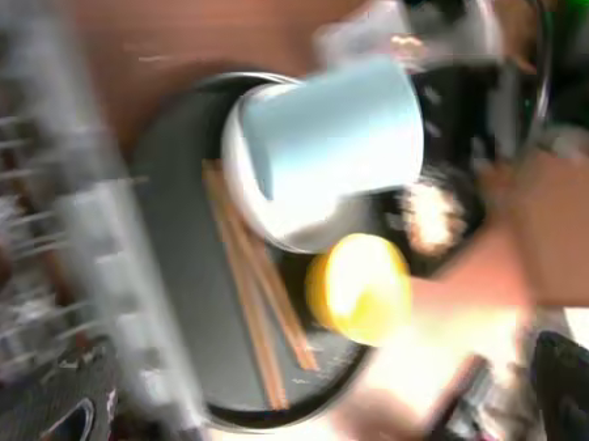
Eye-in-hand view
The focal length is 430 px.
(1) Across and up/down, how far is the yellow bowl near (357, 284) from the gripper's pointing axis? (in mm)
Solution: Right by 35 millimetres and down by 240 millimetres.
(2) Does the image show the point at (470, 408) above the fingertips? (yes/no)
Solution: No.
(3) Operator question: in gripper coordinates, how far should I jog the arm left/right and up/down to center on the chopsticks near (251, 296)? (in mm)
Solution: Left by 76 millimetres and down by 190 millimetres.
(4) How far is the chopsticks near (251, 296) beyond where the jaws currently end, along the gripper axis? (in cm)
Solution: 26.4 centimetres.
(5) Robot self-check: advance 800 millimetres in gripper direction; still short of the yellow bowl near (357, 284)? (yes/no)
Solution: No.
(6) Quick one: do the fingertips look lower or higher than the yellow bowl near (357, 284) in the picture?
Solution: Lower.
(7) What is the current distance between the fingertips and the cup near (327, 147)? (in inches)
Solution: 5.2 inches.
